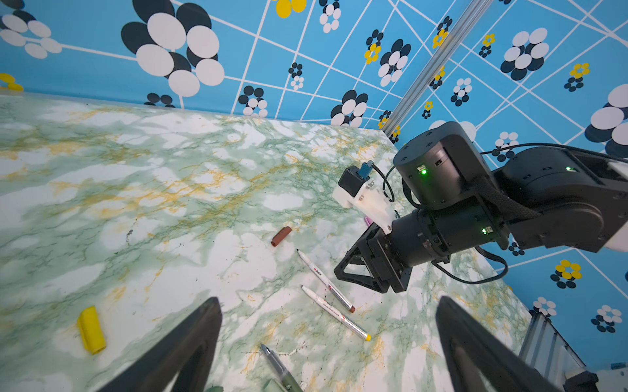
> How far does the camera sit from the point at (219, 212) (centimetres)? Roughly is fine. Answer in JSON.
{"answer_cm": 36}
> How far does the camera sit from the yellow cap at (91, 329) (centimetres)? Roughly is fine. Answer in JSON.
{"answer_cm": 22}
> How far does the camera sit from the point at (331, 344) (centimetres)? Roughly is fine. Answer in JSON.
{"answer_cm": 32}
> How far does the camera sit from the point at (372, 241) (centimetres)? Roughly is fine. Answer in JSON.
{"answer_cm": 25}
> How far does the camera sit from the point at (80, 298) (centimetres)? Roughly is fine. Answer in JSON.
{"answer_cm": 23}
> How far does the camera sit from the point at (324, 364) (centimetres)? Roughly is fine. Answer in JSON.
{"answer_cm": 30}
